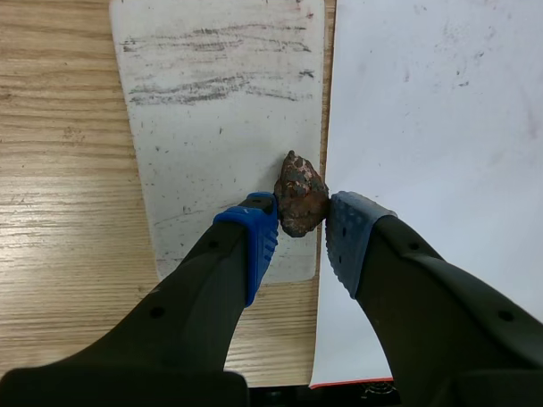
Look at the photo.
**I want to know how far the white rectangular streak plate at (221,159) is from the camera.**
114 millimetres.

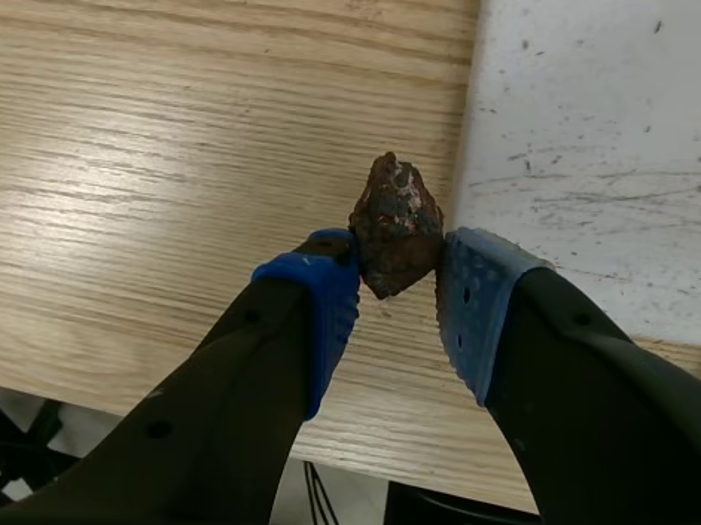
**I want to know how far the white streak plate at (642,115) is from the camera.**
101 millimetres.

